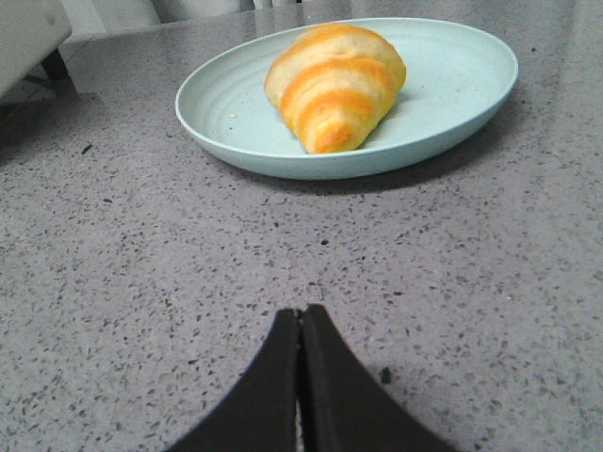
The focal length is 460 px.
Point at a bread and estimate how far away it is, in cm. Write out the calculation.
Location: (334, 84)
Opposite edges: (290, 128), (382, 37)
Span in the image = sqrt((382 - 290)^2 + (128 - 37)^2) = 129 px
Actual span: about 7.3 cm
Distance = focal length * actual span / span in the image = 460 * 7.3 / 129 = 26.0 cm
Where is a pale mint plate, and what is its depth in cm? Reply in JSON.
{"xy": [462, 68], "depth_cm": 30.4}
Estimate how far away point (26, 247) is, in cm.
22.9
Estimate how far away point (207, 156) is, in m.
0.276
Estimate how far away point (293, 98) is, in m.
0.253
